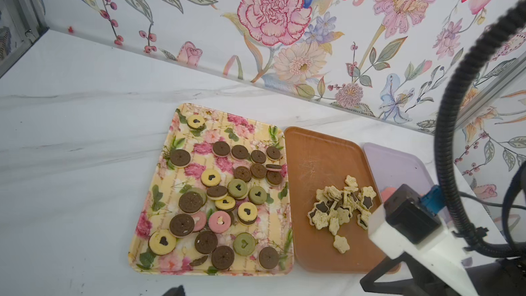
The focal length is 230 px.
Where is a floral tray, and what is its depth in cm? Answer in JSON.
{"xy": [171, 262], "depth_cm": 28.9}
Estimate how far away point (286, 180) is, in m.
0.43
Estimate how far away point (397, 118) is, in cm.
81.7
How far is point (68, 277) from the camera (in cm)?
24.5
